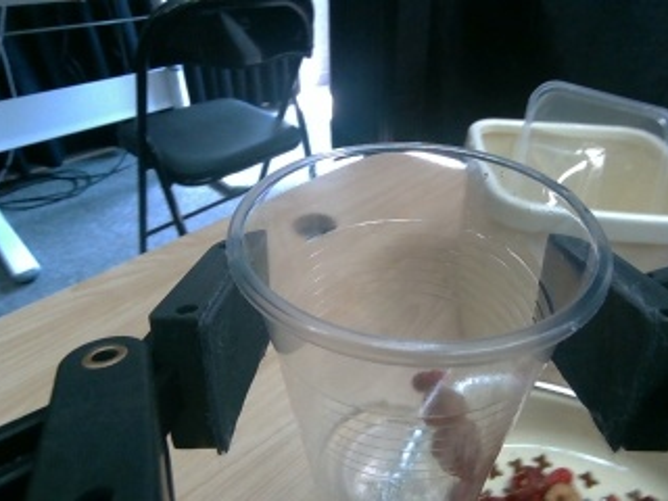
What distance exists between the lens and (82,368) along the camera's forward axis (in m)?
0.067

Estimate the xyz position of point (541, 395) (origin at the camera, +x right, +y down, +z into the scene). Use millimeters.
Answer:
(87, 61, 183)

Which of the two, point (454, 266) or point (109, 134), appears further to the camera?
point (109, 134)

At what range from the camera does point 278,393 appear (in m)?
0.337

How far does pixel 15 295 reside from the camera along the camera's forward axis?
1.354m

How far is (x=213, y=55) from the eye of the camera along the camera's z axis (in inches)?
37.65

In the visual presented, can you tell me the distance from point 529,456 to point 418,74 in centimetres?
153.6

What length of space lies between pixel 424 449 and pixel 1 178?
7.076 ft

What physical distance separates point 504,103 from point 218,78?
1.400 metres

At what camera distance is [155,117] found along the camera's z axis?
4.051 ft

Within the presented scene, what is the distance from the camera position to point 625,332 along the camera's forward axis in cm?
7.3

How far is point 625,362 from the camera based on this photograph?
0.241 ft

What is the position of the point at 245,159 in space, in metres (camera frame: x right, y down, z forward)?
(-0.209, -0.216, 1.089)

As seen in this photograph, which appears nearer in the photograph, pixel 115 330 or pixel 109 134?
pixel 115 330

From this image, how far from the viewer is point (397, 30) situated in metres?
1.430

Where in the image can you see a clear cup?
(412, 322)

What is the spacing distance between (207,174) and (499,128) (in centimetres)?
79.0
